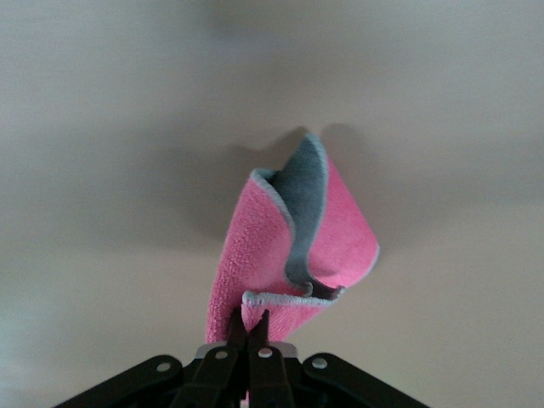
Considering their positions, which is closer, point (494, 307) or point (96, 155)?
point (96, 155)

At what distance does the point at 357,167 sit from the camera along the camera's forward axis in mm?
239

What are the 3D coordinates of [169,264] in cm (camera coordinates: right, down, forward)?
(-10.6, 6.0, 33.4)

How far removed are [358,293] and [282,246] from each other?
0.167 metres

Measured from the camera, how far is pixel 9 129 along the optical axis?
268mm

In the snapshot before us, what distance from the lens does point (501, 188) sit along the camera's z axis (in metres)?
0.231

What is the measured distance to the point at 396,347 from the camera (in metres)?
0.347

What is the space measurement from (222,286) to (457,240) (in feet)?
0.656

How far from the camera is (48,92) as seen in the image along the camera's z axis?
243 millimetres

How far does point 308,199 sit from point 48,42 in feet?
0.675

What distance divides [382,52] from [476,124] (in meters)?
0.077

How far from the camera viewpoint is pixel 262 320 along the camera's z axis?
0.480 ft

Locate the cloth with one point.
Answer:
(297,246)

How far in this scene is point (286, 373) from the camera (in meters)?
0.110

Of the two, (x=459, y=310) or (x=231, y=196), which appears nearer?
(x=231, y=196)

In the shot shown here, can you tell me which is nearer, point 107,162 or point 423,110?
point 423,110

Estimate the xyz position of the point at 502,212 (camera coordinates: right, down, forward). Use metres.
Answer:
(0.170, 0.006, 0.242)

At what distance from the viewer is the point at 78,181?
0.289m
